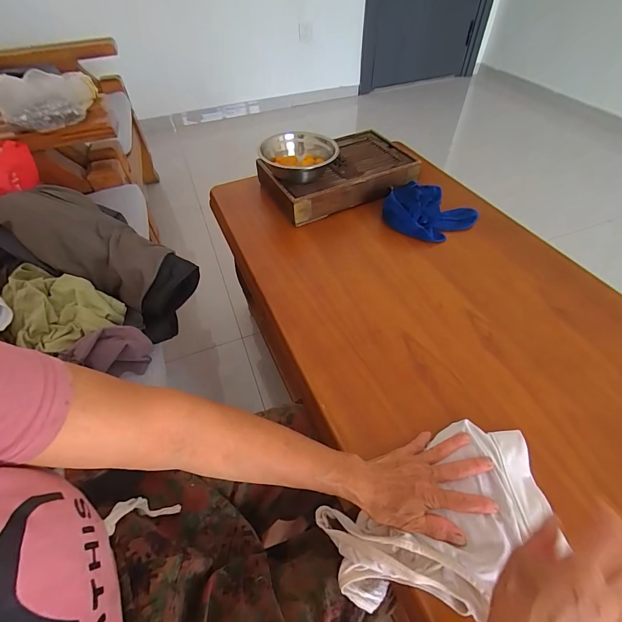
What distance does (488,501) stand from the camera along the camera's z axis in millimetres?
357

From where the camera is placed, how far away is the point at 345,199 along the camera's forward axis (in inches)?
28.07

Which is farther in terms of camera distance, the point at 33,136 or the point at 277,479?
the point at 33,136

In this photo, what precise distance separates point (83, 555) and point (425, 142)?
2.192 metres

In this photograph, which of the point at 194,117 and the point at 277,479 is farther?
the point at 194,117

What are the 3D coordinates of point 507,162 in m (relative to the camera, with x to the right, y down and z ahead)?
(1.009, -0.760, 1.722)

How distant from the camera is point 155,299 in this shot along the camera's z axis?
0.565 m

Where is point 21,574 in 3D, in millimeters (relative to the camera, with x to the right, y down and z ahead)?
(-154, 140, 179)

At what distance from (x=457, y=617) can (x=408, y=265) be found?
483 mm

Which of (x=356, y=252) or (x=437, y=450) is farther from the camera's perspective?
(x=356, y=252)

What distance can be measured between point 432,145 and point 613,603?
209.4 centimetres

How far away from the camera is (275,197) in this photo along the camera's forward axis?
807 mm

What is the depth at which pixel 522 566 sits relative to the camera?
0.273 metres

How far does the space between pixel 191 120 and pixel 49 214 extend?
1.858 meters

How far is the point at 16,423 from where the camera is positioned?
0.192 meters

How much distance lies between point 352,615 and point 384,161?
2.542 feet

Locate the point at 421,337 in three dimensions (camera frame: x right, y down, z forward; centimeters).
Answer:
(17.3, 4.1, 52.8)

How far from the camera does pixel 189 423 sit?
0.943ft

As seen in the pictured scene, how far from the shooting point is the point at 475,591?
1.040ft

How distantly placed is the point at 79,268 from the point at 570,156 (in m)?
1.907

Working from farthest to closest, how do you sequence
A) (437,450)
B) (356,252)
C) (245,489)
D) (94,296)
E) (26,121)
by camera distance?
(26,121) → (356,252) → (94,296) → (245,489) → (437,450)

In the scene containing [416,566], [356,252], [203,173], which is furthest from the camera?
[203,173]

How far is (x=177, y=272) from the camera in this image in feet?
1.951
